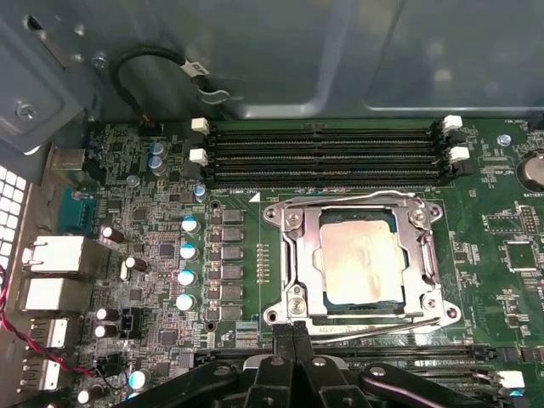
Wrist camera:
Which is closer: the spot at pixel x=111, y=123, the cpu cover near x=418, y=255?
(A) the spot at pixel x=111, y=123 (B) the cpu cover near x=418, y=255

(B)

What is the true 3D distance from the cpu cover near x=418, y=255 to the spot at pixel x=120, y=121?
(A) 11.7 cm (B) 19.4 cm (C) 7.1 cm

(B)

Judging from the image, how far is the spot at pixel x=345, y=233 from the spot at pixel x=143, y=111?
(A) 21.6 cm (B) 13.6 cm (C) 34.2 cm

(B)

Nearer to camera: the spot at pixel x=120, y=121, or the spot at pixel x=486, y=362?
(A) the spot at pixel x=120, y=121 (B) the spot at pixel x=486, y=362

(B)

